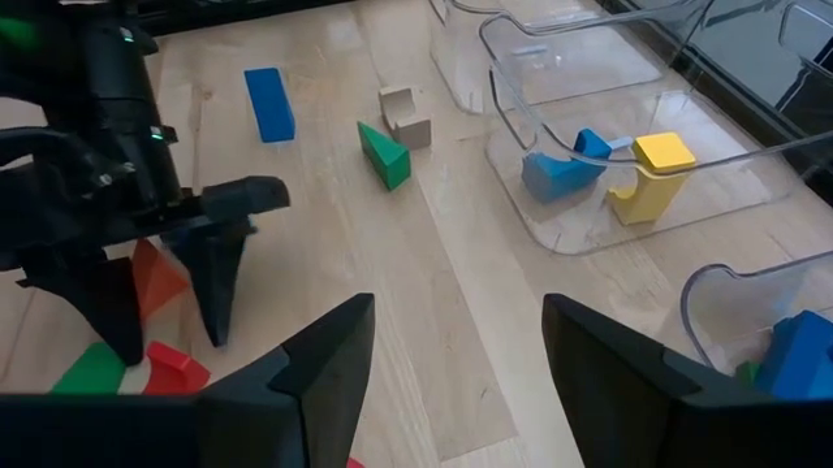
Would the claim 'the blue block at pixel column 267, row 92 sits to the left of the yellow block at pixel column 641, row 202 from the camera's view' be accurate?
yes

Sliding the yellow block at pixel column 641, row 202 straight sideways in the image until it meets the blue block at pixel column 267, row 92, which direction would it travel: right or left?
left

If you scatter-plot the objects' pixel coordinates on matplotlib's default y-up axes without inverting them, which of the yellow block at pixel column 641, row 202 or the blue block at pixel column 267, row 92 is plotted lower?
the blue block

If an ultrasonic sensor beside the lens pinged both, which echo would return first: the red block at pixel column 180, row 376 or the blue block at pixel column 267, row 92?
the red block

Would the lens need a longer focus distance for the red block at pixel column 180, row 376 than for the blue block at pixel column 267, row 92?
no

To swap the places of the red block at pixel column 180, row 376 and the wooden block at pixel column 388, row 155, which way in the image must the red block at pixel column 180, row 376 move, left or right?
right

